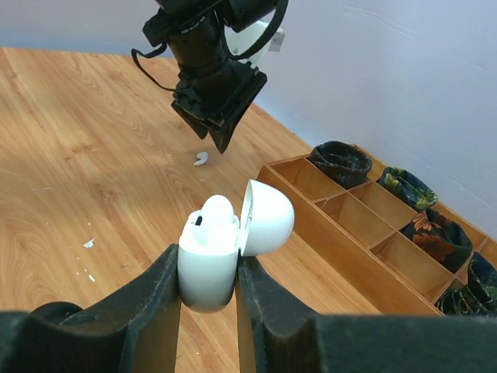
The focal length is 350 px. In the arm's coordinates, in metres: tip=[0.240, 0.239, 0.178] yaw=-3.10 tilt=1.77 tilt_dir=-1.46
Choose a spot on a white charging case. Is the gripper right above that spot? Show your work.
White charging case: at (212, 245)
Where the gripper would land: (209, 253)
Error right in the image ≈ -0.006 m
Error up in the image ≈ -0.021 m (as if seen from straight overhead; perspective puts the point's pixel above the landing spot)
Image right, in the arm's axes = (cos(yaw), sin(yaw)) = (cos(-3.10), sin(-3.10)) = (-0.999, -0.042)
Image up, in the arm's axes = (-sin(yaw), cos(yaw)) = (0.042, -0.999)
Move = error right * image right + error up * image up = -0.006 * (-0.999, -0.042) + (-0.021) * (0.042, -0.999) = (0.005, 0.021) m
Goal = tip + move = (0.240, 0.239) + (0.005, 0.021) = (0.245, 0.260) m
Length of the move = sqrt(0.005^2 + 0.021^2) = 0.022 m
Lined up (within 0.02 m)? 0.022 >= 0.02, so no
